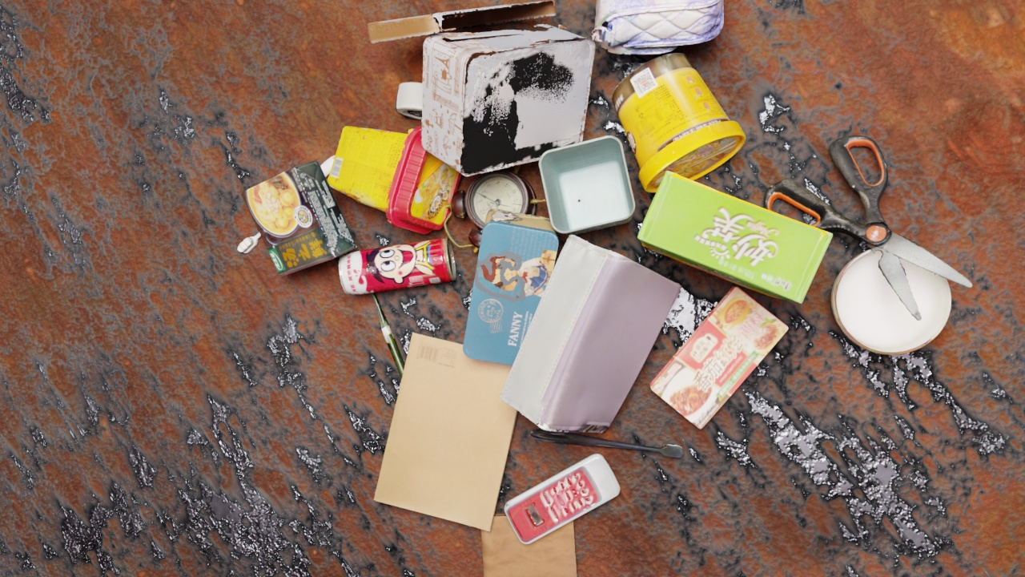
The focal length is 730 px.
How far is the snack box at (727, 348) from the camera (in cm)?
83.8
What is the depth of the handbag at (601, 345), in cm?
81.2
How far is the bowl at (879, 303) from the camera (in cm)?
78.7
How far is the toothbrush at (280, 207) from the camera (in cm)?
94.1
